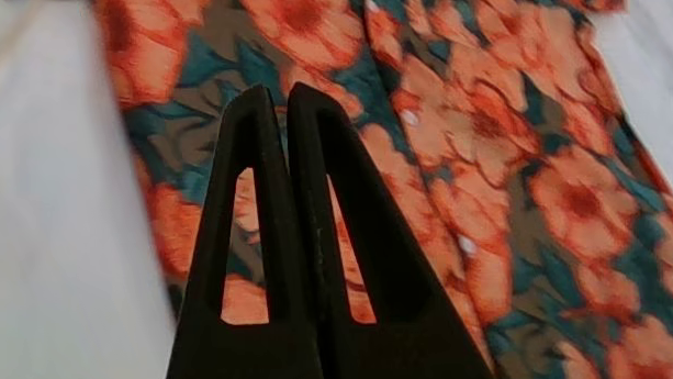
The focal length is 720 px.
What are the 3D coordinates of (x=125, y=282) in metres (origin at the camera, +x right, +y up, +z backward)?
(-0.117, -0.052, -0.381)

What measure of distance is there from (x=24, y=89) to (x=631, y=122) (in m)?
0.569

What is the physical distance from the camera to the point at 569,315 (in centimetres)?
57.4

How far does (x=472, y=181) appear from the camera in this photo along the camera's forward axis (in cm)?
57.5

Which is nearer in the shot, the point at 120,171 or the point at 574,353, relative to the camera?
the point at 120,171

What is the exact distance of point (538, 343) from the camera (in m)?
0.539

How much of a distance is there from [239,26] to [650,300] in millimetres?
405

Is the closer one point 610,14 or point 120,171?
point 120,171

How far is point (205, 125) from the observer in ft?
1.494

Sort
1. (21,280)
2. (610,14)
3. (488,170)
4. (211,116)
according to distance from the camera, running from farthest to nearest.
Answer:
(610,14)
(488,170)
(211,116)
(21,280)

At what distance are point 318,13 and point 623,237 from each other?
1.049ft

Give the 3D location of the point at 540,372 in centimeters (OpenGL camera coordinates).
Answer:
(13.8, -12.6, -52.8)

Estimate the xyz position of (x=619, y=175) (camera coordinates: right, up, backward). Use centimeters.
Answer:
(24.5, 1.4, -67.2)

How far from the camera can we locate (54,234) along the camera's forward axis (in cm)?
36.8

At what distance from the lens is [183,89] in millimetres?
455

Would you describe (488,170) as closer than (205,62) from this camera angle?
No

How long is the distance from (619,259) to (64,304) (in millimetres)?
461

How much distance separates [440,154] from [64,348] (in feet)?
1.067

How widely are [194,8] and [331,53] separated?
116mm

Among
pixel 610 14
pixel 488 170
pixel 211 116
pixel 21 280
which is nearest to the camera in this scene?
pixel 21 280

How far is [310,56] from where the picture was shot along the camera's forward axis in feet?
1.735

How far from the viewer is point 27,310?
0.345m

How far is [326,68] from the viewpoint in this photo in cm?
53.3
